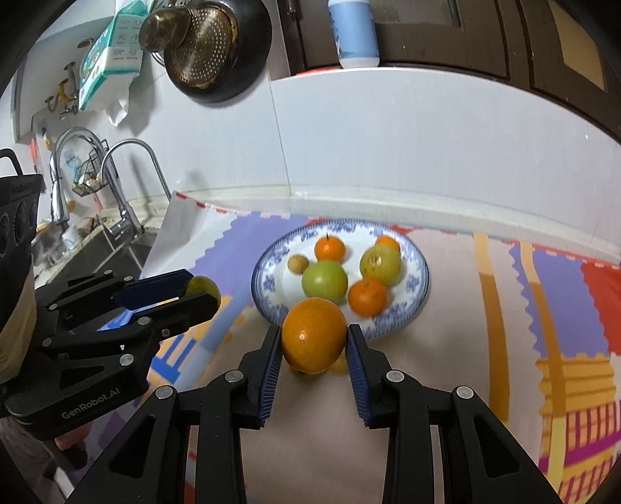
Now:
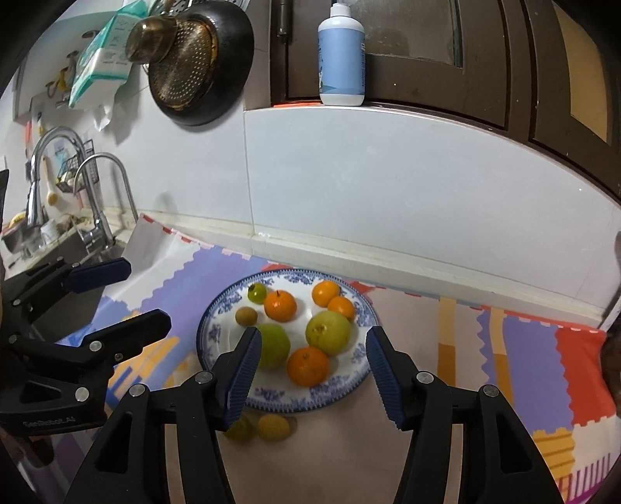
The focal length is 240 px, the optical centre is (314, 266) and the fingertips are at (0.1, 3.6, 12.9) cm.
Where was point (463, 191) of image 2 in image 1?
[478, 135]
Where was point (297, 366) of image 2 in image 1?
[358, 297]
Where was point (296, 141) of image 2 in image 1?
[324, 102]
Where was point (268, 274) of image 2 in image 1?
[311, 227]
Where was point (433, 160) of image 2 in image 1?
[448, 109]
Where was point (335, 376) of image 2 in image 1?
[394, 304]
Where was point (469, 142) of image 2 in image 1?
[478, 92]
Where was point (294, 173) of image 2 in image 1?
[325, 132]
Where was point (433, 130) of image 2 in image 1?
[445, 83]
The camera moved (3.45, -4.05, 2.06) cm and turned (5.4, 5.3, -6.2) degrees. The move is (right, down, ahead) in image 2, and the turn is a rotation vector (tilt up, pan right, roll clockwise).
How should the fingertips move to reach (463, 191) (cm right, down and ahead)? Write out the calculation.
Match in image 1: (478, 135)
Lens distortion: too large to triangulate
Depth ~ 24.2 cm
Right of the camera ~ 18.3 cm
Down from the camera ~ -9.2 cm
Offset = (right, down, depth) - fingertips = (18.3, -9.2, 24.2) - (0.1, 3.6, 12.9) = (18.2, -12.8, 11.3) cm
Would closing now pinch that exact spot? no
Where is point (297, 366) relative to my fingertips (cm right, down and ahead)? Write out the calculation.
Match in image 1: (358, 297)
Lens distortion: too large to triangulate
Depth ~ 21.4 cm
Right of the camera ~ -1.6 cm
Down from the camera ~ 9.5 cm
Offset = (right, down, depth) - fingertips = (-1.6, 9.5, 21.4) - (0.1, 3.6, 12.9) = (-1.7, 5.9, 8.5) cm
Would closing now pinch that exact spot? no
